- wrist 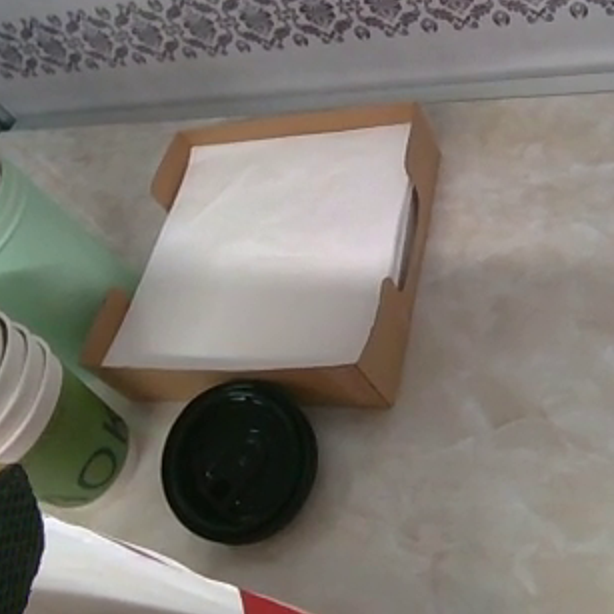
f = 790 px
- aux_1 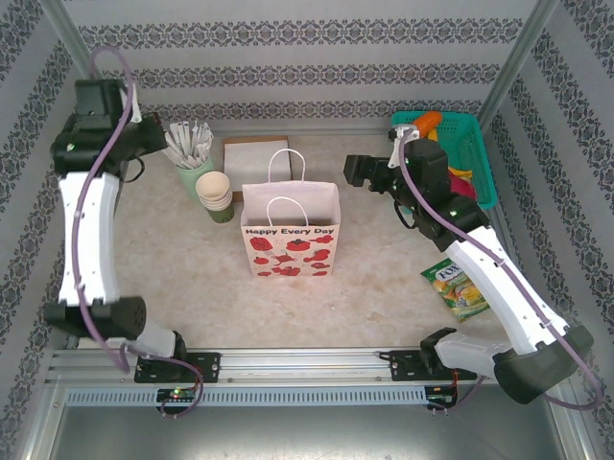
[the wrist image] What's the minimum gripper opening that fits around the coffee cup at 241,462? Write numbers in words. Nine centimetres
